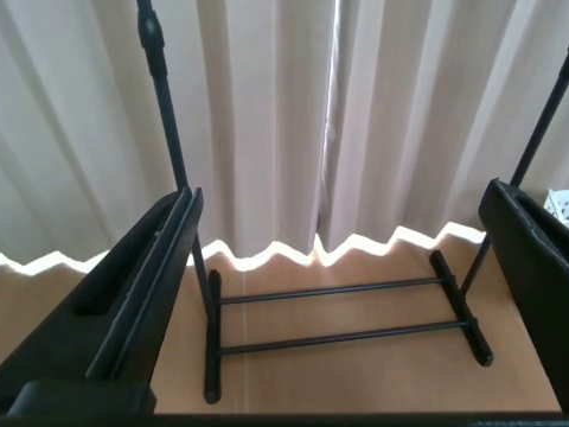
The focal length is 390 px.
additional distance the point at (326,244) beyond the point at (294,123) = 284 mm
depth reading for the point at (327,77) = 905 mm
the point at (560,52) camera range = 931 mm
the point at (474,195) camera range = 1291 mm
the point at (401,146) distance from viewpoint = 1062 mm
true distance the point at (294,123) to the point at (401,146) = 306 mm
